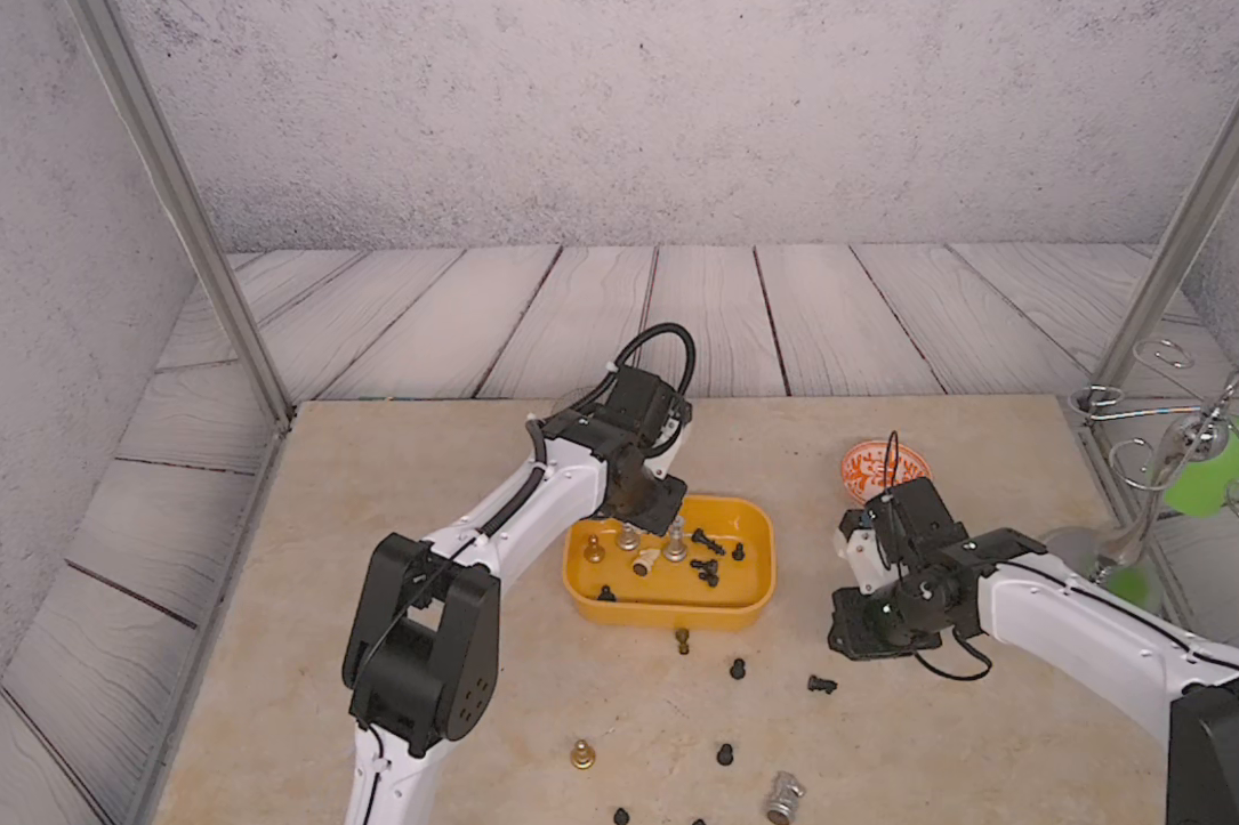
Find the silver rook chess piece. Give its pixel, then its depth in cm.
(786, 792), 86.9 cm
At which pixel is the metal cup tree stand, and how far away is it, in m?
(1221, 450), 0.821 m
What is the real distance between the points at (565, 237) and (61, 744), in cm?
75.6
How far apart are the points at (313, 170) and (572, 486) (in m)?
0.575
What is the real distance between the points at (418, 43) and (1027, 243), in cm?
75.4
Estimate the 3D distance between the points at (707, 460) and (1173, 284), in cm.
62.6
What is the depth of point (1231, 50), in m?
0.899
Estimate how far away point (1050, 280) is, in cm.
112.5
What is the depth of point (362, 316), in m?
1.160
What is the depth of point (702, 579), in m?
1.041
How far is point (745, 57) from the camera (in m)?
0.908
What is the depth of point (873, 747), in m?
0.913
